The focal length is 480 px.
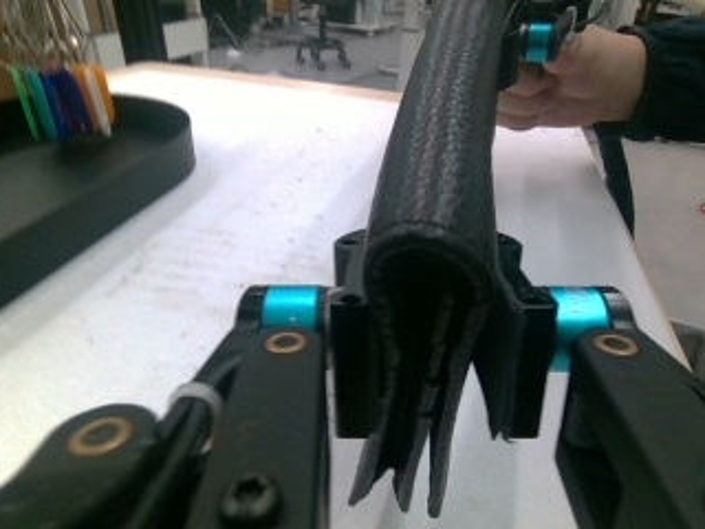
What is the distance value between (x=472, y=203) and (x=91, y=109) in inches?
14.16

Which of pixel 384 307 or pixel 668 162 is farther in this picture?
pixel 668 162

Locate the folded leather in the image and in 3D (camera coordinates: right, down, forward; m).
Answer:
(432, 221), at (0.012, -0.007, 0.073)

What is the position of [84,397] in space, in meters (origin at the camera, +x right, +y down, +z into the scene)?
(-0.097, 0.049, 0.179)

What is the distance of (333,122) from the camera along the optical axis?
0.448 m

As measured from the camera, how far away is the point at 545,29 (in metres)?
0.208

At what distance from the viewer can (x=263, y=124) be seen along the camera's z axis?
0.434 metres

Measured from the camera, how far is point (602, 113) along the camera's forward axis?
1.065 feet

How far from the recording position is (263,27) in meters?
3.712

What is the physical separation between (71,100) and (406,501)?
14.13 inches

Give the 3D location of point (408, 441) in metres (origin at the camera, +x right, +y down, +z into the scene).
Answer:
(0.011, 0.034, 0.091)

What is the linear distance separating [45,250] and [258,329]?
0.636ft

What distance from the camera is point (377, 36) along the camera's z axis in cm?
440.3

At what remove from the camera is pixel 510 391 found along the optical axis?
0.081m

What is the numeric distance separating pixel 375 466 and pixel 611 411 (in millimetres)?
48

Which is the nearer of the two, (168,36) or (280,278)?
(280,278)

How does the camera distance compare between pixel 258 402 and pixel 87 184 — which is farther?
pixel 87 184

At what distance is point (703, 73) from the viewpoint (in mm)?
310
